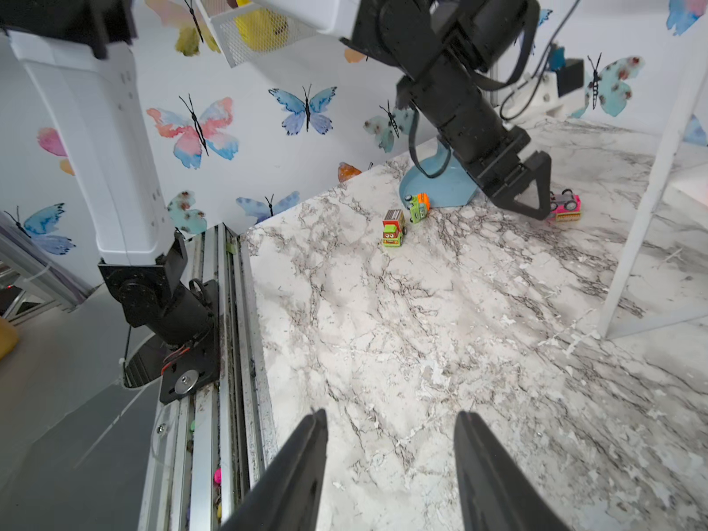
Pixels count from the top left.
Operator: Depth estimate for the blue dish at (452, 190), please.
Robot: Roughly 514 millimetres
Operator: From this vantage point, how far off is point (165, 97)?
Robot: Roughly 576 millimetres
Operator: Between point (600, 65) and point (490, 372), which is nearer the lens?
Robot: Point (490, 372)
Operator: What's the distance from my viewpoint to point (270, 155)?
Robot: Roughly 677 millimetres
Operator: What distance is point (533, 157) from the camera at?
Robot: Roughly 287 millimetres
